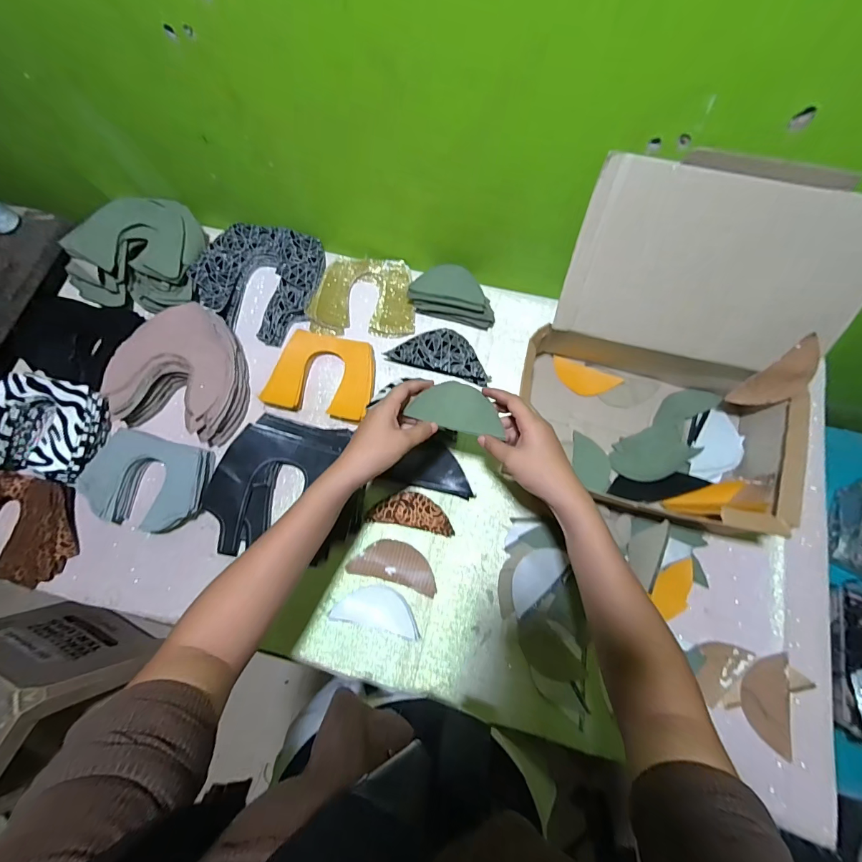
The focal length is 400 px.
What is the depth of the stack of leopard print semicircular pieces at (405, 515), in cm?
55.8
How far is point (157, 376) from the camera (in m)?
0.560
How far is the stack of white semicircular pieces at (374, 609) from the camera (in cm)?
52.1
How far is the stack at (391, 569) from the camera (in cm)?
54.0
